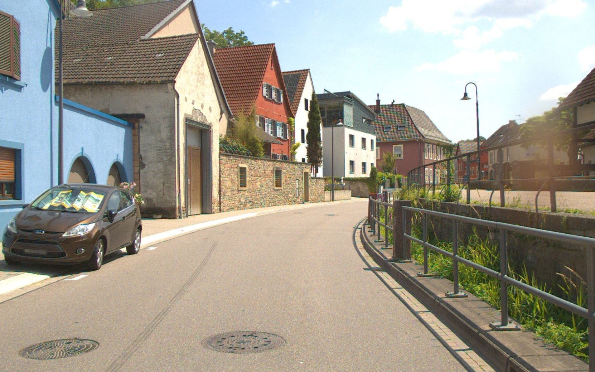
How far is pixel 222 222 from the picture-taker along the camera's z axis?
78.3ft

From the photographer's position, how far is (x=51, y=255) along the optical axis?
32.3ft

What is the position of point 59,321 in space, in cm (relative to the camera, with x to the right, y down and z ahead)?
(-271, 147, 658)

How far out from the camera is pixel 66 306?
24.5 ft

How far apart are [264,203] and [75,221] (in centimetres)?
2585

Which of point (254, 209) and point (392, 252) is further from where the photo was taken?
point (254, 209)

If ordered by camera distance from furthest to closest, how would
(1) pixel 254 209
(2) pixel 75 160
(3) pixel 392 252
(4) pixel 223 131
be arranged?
1. (4) pixel 223 131
2. (1) pixel 254 209
3. (2) pixel 75 160
4. (3) pixel 392 252

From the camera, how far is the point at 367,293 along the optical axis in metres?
8.38

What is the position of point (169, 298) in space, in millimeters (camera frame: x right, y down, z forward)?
(-1764, 1474, 7963)

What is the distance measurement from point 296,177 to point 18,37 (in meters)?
27.6

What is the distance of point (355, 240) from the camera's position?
16564 millimetres

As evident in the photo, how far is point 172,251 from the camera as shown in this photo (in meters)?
13.6

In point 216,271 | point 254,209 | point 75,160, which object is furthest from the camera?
point 254,209

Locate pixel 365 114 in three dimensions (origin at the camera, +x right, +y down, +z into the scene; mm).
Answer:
(8427, -8503, 71869)

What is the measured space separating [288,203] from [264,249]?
2574cm

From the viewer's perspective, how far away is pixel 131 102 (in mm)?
24370

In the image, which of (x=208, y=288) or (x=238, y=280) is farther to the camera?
(x=238, y=280)

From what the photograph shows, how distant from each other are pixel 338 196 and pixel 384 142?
102 feet

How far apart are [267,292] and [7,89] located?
380 inches

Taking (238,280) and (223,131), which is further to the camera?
(223,131)

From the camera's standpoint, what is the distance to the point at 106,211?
11030mm

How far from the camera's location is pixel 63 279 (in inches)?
377

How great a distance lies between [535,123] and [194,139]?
23.7 m
